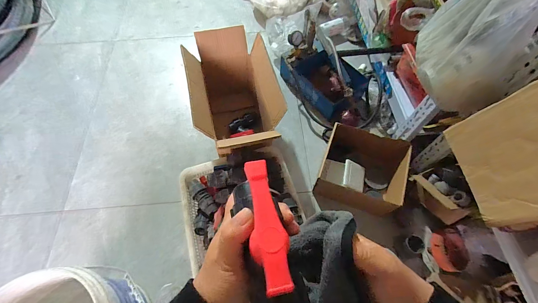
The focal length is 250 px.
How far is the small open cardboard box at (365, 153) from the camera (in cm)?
79.4
